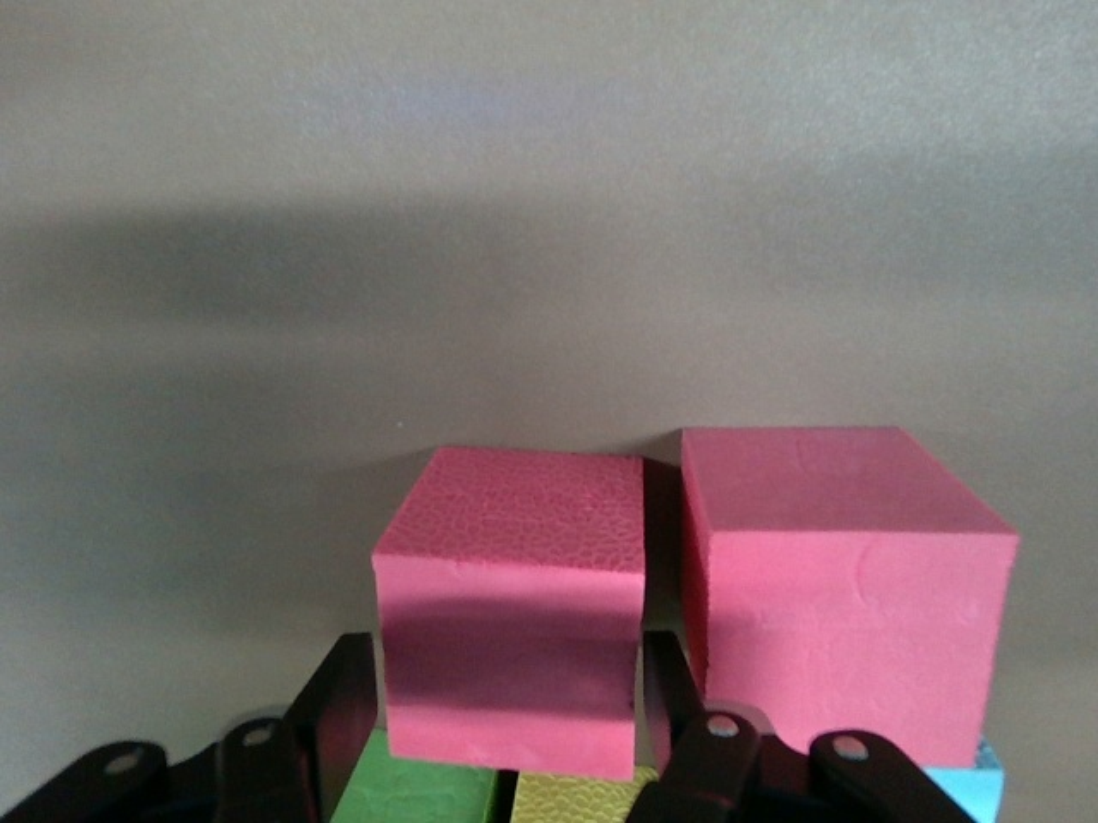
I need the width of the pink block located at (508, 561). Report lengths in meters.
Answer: About 0.057 meters
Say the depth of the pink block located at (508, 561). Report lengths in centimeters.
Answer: About 14.1 centimeters
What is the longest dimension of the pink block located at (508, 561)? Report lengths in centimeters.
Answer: About 8.1 centimeters
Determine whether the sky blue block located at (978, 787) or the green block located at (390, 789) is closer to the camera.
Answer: The sky blue block
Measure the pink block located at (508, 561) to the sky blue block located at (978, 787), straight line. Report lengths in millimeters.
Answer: About 119 millimeters
